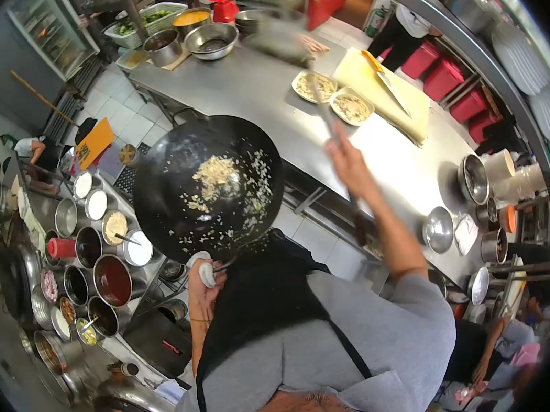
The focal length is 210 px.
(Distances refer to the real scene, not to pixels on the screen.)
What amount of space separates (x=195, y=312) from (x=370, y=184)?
0.441 metres

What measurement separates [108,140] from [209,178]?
1.048 meters

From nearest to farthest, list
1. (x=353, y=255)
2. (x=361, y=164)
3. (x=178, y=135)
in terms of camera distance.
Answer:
(x=361, y=164)
(x=178, y=135)
(x=353, y=255)

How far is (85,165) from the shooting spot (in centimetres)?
99.9

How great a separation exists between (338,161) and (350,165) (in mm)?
23

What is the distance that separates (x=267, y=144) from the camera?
0.581 metres

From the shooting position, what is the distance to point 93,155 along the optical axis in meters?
1.020

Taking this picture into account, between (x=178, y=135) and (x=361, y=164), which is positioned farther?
(x=178, y=135)

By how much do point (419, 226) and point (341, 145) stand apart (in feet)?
1.551

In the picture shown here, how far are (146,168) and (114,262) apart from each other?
1.128 ft

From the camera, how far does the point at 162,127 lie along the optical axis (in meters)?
1.444

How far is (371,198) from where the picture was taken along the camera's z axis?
0.371 m

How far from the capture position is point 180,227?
0.554 m

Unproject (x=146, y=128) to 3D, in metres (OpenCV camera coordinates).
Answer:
(-1.058, -0.644, 1.441)

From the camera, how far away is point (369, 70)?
702 mm

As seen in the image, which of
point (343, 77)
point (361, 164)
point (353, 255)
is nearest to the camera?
point (361, 164)

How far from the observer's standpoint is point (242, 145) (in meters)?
0.626

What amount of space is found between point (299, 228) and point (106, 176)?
158.1cm

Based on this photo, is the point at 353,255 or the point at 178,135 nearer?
the point at 178,135

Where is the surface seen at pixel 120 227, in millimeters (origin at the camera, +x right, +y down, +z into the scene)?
(-493, 75, 546)

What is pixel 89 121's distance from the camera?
52.53 inches

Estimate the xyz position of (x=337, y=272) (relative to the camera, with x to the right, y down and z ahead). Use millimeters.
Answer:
(449, 470, 1412)
